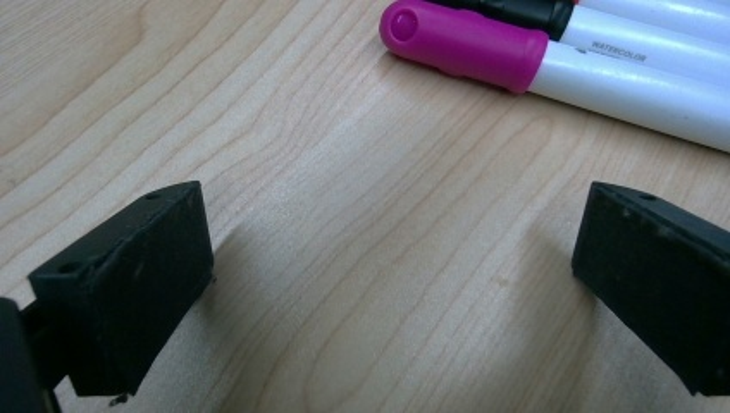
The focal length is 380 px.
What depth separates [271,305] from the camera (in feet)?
0.300

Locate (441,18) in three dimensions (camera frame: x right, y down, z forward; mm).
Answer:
(22, -54, 106)

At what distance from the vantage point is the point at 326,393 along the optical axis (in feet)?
0.276

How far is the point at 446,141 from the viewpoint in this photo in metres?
0.109

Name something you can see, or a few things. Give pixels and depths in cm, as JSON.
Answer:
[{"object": "magenta marker", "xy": [465, 40], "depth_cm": 10.5}]

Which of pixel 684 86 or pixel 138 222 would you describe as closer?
pixel 138 222

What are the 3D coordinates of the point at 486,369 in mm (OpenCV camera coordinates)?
(28, 38, 86)

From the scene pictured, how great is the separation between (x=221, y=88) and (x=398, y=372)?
0.316 ft

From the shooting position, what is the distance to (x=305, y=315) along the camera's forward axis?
0.297 feet

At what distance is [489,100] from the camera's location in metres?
0.115

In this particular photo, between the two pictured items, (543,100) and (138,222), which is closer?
(138,222)

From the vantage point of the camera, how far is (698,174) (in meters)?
0.106

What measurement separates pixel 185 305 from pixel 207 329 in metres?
0.020

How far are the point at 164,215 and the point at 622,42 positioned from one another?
12.7cm

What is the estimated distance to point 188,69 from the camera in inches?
4.67

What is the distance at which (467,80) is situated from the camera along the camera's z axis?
118 mm

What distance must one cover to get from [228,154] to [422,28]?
0.217 ft
